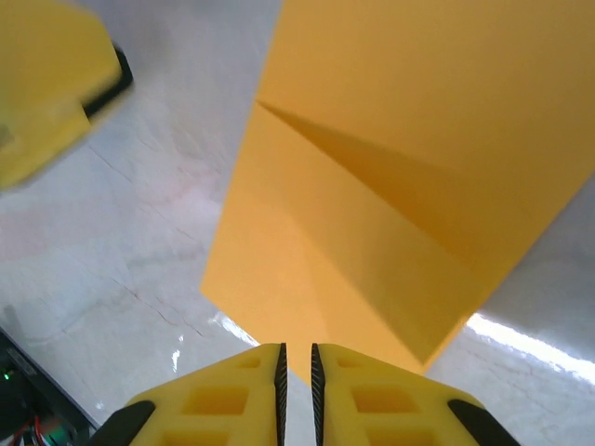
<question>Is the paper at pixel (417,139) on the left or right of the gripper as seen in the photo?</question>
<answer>right</answer>
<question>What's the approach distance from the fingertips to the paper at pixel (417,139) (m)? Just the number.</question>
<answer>0.033</answer>
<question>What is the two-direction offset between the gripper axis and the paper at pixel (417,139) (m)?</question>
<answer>right 0.033 / up 0.049</answer>
